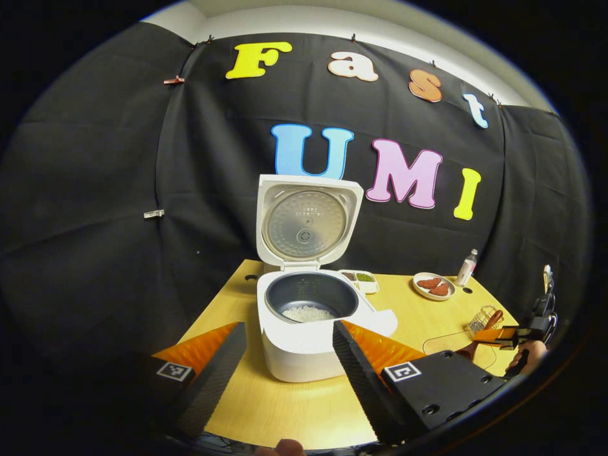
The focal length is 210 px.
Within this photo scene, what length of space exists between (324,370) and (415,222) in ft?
2.60

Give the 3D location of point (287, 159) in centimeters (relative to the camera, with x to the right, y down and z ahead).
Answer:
(-6.0, -30.4, 75.4)

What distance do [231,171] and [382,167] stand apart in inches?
24.47

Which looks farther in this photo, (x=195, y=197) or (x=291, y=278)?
(x=195, y=197)

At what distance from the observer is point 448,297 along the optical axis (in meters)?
0.64

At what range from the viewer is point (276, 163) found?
756mm

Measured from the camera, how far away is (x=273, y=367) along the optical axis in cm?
27.1

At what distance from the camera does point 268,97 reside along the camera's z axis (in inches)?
26.29

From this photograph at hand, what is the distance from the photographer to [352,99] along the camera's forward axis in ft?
2.22

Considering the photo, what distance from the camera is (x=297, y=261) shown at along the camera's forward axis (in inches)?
20.28

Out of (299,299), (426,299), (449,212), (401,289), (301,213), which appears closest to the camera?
(301,213)

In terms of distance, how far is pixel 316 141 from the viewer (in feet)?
2.41

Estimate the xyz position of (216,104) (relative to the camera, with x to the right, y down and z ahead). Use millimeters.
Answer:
(-362, -615, 660)

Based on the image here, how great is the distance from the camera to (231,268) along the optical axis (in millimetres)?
885

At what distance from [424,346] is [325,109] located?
993 millimetres

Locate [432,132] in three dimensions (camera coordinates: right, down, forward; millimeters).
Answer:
(607, -507, 702)

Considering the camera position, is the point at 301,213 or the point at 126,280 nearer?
the point at 301,213

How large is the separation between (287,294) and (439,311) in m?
0.57

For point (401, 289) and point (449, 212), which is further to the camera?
point (449, 212)

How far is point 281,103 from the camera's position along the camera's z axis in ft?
2.23

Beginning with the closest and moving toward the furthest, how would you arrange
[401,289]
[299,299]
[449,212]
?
[299,299]
[401,289]
[449,212]

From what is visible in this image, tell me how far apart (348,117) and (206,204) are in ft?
2.39

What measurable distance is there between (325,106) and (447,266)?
108.3 centimetres
